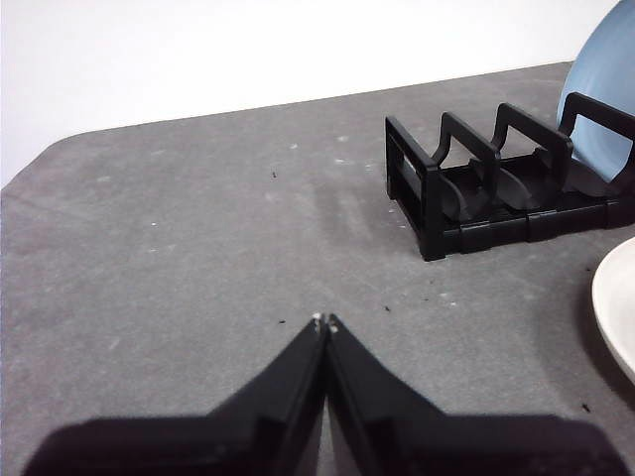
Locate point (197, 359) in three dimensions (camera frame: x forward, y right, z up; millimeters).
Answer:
(290, -81, -78)

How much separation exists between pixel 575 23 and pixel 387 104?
347 millimetres

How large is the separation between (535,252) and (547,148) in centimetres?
8.0

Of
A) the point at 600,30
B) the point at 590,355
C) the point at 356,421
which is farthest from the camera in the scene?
the point at 600,30

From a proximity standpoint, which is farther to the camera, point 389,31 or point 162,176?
point 389,31

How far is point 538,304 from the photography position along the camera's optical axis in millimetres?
298

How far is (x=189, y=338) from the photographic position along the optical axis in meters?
0.307

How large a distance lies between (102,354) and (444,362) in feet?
0.729

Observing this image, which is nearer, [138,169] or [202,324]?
[202,324]

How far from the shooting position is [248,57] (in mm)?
712

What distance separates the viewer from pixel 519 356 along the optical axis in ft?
0.867

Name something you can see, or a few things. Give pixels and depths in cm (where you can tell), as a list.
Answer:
- yellow plate (617, 308): 26.4 cm
- plate rack (466, 193)

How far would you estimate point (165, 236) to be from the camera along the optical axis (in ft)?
1.399

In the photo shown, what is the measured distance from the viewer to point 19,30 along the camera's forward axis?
659mm

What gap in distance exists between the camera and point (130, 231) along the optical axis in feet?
1.454

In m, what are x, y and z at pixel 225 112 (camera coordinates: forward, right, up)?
(0.749, -0.165, 0.210)

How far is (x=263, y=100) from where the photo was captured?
749mm

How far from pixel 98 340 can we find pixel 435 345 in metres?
0.228
